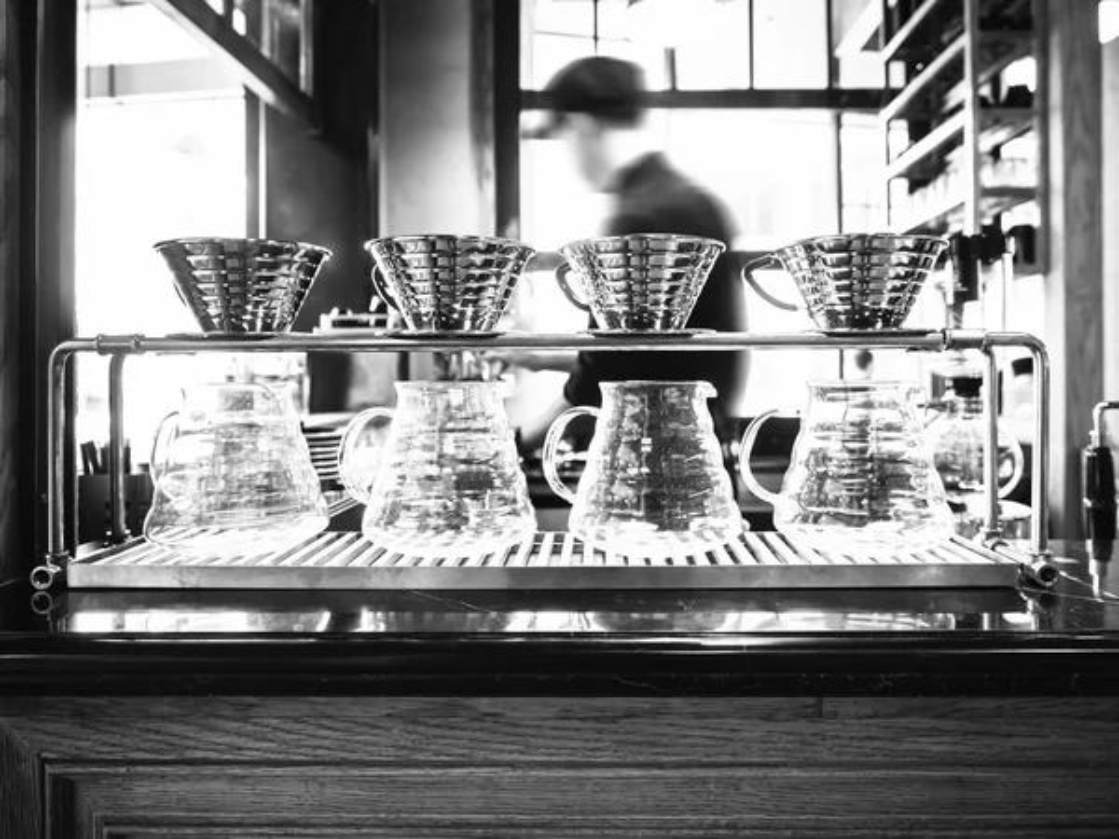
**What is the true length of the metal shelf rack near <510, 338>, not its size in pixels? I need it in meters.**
roughly 0.676m

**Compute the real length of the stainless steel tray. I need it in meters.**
roughly 0.635m

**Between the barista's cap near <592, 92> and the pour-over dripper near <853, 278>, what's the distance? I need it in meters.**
roughly 2.103m

